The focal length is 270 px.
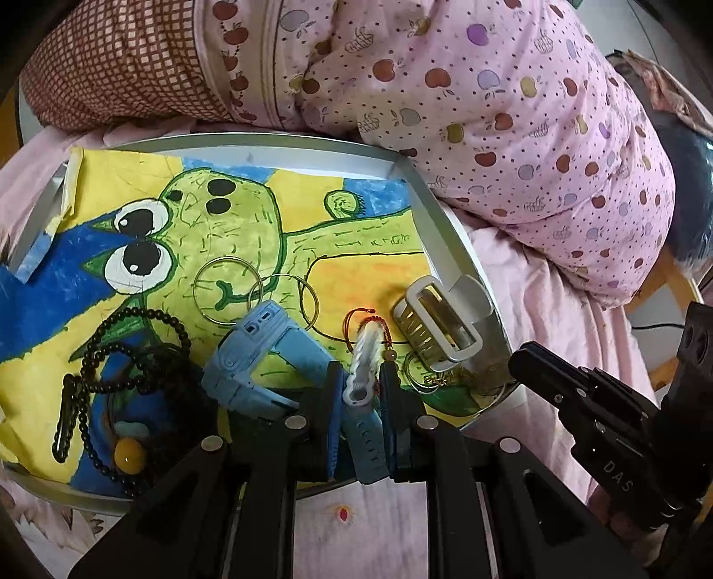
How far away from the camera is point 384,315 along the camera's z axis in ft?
0.624

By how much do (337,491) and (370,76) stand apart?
280 mm

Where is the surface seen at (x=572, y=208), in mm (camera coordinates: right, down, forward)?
(239, -102, 223)

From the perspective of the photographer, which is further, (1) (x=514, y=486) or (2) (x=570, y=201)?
(2) (x=570, y=201)

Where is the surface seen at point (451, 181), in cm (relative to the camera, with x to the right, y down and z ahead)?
(9.5, -12.1, 25.0)

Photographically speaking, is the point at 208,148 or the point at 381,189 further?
the point at 381,189

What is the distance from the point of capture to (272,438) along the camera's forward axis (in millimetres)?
70

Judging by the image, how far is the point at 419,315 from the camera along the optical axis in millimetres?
164

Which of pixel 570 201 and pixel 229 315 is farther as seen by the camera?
pixel 570 201

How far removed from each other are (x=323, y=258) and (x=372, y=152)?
13.2cm

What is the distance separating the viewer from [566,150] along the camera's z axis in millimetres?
173

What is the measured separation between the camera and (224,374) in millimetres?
97

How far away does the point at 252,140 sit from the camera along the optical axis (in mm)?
196

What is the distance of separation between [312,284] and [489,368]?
14.2 cm

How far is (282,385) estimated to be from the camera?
0.143 m

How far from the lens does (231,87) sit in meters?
0.162

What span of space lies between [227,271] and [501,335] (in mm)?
196
